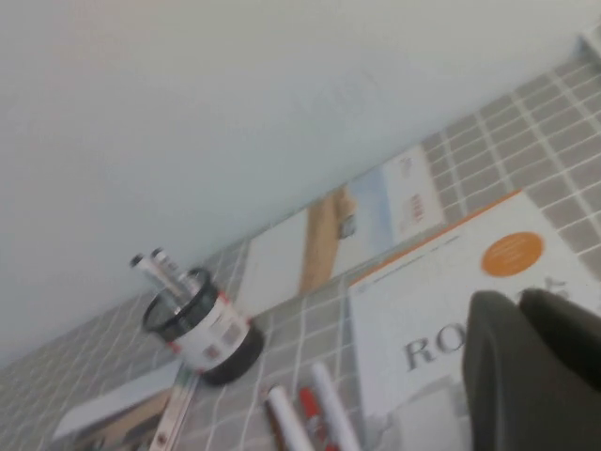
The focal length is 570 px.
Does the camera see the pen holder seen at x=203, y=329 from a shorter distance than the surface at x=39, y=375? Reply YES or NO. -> YES
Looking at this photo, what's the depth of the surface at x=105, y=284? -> It's about 38.9 inches away.
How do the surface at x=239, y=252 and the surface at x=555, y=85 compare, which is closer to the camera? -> The surface at x=555, y=85 sits closer.
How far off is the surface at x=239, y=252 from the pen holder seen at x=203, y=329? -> That's roughly 11.9 inches.
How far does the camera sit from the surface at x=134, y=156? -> I'd estimate 32.9 inches.
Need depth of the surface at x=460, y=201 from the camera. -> Roughly 23.3 inches.
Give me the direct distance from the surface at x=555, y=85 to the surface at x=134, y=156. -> Roughly 22.4 inches.
